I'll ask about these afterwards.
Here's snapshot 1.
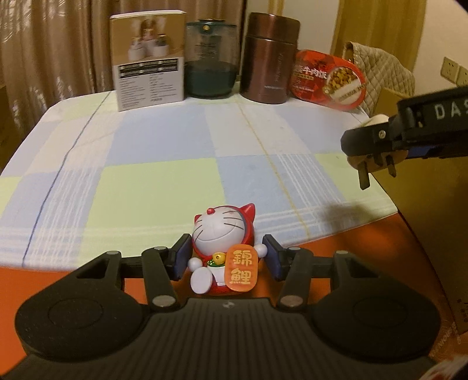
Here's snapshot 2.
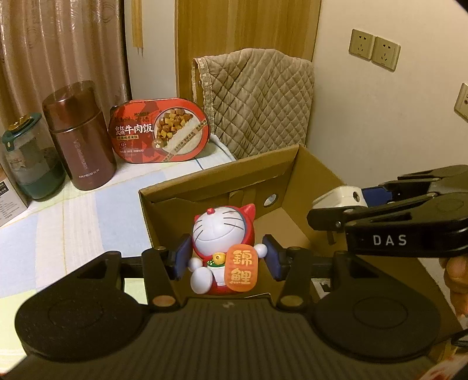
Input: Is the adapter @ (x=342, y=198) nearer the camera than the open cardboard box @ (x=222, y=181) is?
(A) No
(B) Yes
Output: (B)
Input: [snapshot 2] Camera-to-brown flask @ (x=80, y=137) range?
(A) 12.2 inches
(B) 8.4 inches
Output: (A)
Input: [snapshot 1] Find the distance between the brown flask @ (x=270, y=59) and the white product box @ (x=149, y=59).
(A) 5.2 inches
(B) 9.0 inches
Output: (B)
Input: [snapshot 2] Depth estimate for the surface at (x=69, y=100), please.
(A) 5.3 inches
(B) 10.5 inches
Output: (B)
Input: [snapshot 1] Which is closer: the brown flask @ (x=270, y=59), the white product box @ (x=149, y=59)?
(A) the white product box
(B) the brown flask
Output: (A)
